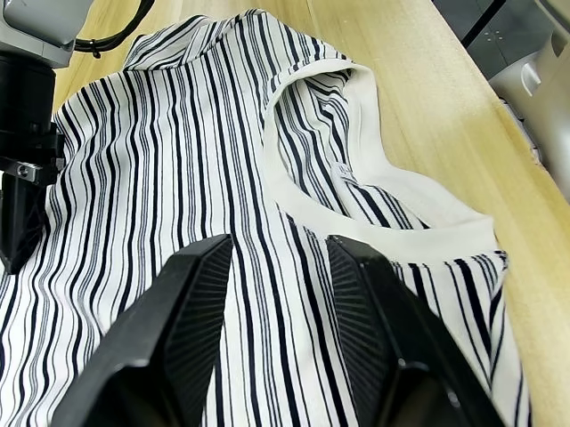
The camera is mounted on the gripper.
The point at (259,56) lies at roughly 223 millimetres from the camera.
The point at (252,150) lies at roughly 190 millimetres from the camera.
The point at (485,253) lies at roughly 129 millimetres from the camera.
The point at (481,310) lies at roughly 119 millimetres from the camera.
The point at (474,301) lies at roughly 121 millimetres from the camera.
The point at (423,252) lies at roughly 134 millimetres from the camera.
